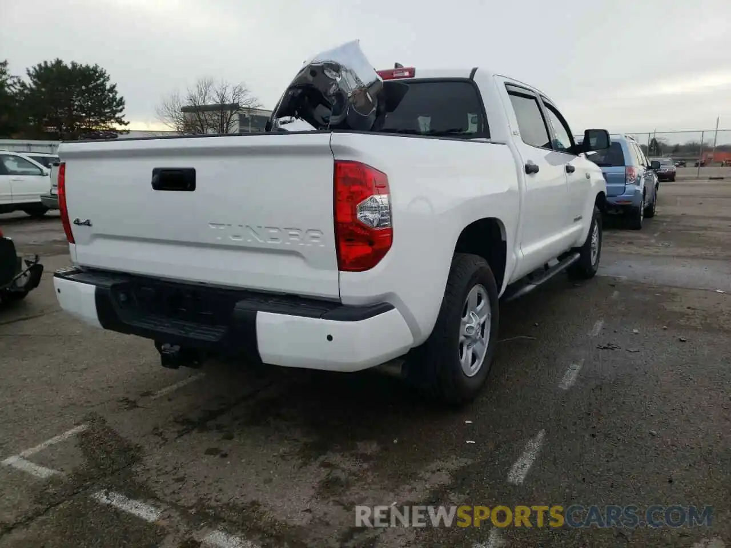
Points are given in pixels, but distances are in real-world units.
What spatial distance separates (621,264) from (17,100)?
4794 centimetres

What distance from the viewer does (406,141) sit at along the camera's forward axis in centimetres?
270

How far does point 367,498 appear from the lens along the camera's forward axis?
2586 mm

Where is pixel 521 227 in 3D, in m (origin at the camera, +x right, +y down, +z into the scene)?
(1.05, -0.31, 3.95)

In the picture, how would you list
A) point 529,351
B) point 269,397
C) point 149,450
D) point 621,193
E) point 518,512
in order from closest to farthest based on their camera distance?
point 518,512 < point 149,450 < point 269,397 < point 529,351 < point 621,193

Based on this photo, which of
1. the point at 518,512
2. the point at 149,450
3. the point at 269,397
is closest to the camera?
the point at 518,512

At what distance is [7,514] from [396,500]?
1.67 m

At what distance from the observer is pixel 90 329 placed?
516cm

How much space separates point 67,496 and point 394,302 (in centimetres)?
171

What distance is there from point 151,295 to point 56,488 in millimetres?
993

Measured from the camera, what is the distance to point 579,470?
2.77 meters

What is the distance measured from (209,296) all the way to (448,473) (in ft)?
4.67

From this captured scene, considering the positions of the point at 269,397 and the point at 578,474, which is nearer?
the point at 578,474

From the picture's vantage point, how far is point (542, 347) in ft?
14.8

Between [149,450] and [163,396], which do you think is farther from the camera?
[163,396]

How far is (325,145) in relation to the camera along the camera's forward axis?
8.02 feet

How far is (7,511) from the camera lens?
2531mm

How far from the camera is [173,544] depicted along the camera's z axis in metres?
2.31

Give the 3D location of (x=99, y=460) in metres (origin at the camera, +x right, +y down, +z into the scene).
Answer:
(-1.33, 0.93, 2.93)

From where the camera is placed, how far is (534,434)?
3.13m

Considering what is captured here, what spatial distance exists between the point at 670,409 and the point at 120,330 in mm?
3133

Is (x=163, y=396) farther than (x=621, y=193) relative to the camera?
No

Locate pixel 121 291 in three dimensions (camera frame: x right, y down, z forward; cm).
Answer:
(-130, 9, 312)
